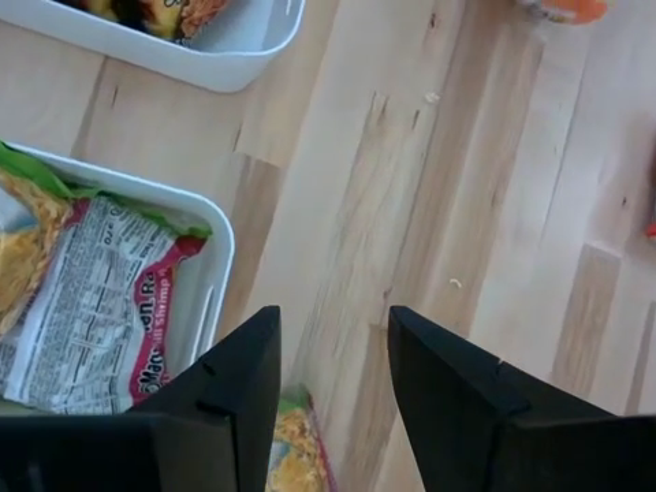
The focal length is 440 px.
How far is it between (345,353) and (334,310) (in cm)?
3.2

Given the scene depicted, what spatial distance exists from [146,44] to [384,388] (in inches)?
10.71

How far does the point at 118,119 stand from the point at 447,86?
24.2 cm

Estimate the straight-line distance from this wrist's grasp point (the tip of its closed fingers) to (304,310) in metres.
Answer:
0.200

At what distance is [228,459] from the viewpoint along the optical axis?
0.178ft

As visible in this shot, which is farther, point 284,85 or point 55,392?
point 284,85

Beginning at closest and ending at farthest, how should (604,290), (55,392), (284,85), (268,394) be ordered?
(268,394)
(55,392)
(284,85)
(604,290)

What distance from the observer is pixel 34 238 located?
18.5cm

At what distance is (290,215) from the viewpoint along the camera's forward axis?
1.001 ft

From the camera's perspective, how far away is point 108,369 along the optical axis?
222mm

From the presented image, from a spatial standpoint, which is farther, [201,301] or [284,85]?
[284,85]

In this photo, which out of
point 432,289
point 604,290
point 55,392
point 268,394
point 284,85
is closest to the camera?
point 268,394

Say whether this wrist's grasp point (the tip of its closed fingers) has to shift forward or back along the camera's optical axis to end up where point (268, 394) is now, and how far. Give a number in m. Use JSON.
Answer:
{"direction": "back", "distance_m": 0.027}

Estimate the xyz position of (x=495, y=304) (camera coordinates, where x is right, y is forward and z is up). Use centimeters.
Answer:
(13.2, 36.3, -4.6)

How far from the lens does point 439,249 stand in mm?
346

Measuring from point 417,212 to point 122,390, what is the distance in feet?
0.764

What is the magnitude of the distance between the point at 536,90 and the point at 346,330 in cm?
25.4

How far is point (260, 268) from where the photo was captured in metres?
0.298

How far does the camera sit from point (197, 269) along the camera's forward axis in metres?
0.240

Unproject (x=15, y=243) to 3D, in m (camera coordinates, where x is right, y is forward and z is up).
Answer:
(-0.132, 0.176, 0.001)

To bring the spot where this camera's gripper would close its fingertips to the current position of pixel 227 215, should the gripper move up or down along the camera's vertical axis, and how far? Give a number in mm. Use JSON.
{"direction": "up", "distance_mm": 40}

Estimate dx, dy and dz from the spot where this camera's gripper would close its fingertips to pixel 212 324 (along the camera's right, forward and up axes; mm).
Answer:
(-57, 99, -18)

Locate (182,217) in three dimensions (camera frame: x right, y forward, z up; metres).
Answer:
(-0.078, 0.230, 0.015)

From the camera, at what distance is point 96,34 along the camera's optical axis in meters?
0.231

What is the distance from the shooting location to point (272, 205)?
0.301 meters

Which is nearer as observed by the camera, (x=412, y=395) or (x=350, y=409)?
(x=412, y=395)

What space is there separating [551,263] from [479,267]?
0.072 m
